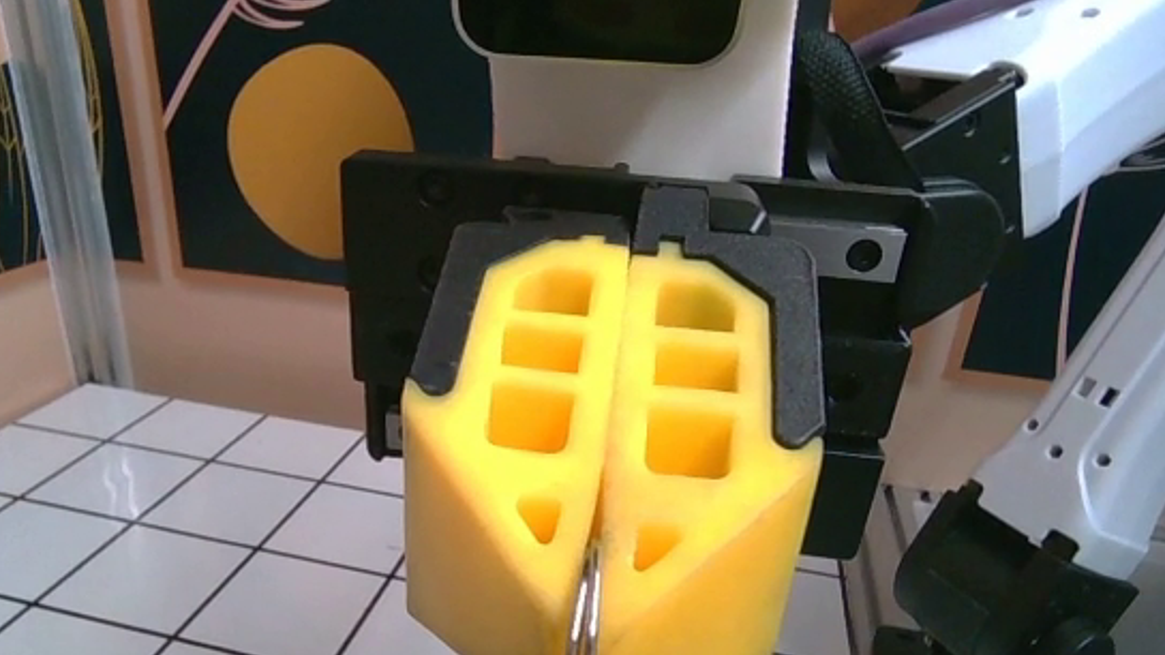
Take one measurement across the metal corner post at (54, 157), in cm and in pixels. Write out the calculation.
Physical size ≈ 5.6 cm
Opposite edges: (29, 162), (92, 150)
Size in pixels = √((92 - 29)² + (162 - 150)²) = 64 px
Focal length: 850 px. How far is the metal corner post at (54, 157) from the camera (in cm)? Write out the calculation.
Depth = focal length × physical size / size in pixels = 850 × 5.6 / 64 = 74.4 cm
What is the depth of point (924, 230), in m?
0.146
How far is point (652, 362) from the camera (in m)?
0.109
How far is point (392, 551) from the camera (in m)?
0.597
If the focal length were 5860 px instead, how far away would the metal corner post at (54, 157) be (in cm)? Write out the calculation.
Depth = focal length × physical size / size in pixels = 5860 × 5.6 / 64 = 512.8 cm
